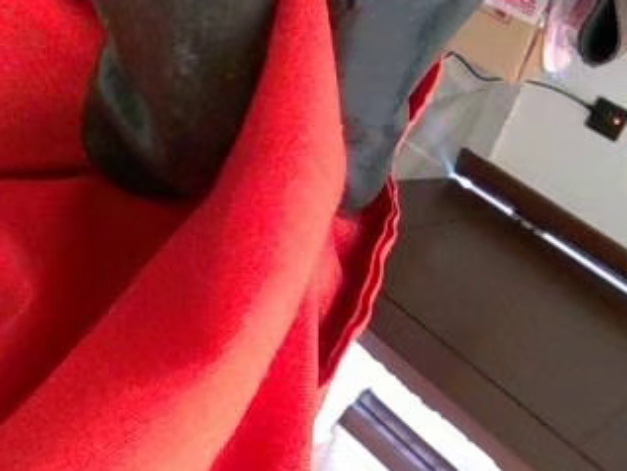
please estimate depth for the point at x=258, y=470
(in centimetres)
Somewhere near 6.7 centimetres.
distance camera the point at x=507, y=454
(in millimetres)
It's roughly 1164 millimetres from the lens.
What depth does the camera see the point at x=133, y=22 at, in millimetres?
The point at x=133, y=22 sits about 58 millimetres away.
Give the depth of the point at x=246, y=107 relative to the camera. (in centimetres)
Estimated at 6.5 centimetres.
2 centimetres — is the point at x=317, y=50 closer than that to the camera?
No.
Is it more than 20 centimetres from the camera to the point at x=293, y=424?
No.
